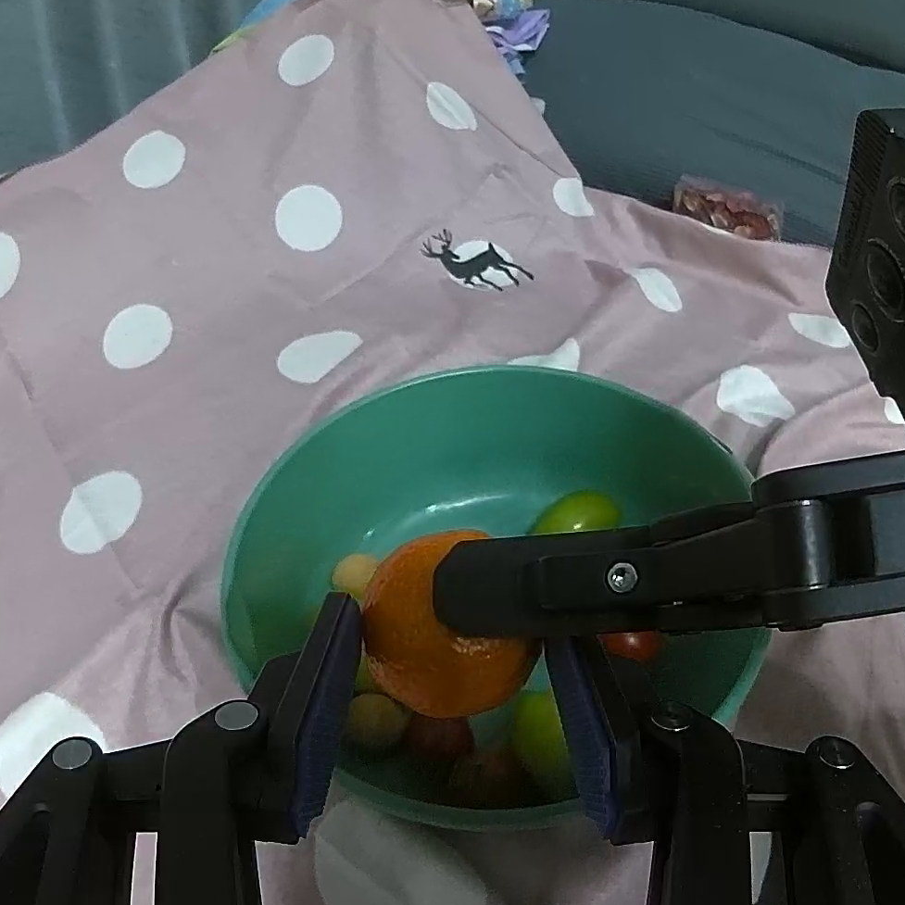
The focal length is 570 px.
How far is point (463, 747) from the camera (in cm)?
20.1
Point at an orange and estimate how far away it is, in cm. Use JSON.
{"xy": [440, 674], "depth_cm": 11.3}
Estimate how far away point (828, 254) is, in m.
0.485
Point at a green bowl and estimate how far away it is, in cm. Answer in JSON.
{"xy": [482, 448], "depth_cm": 29.3}
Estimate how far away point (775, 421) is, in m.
0.364
